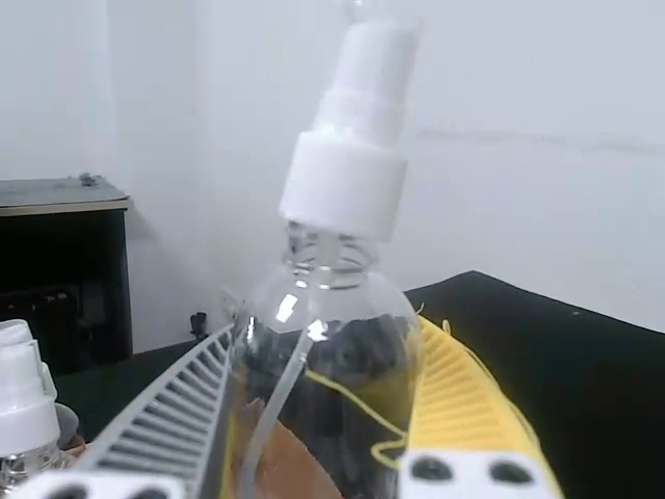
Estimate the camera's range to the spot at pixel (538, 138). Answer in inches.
About 27.0 in.
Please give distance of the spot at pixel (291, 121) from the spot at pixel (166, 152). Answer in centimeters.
64.7 cm
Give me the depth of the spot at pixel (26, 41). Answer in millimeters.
Roughly 1574 mm.
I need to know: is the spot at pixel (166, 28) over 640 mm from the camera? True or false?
true
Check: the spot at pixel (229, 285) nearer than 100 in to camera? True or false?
true
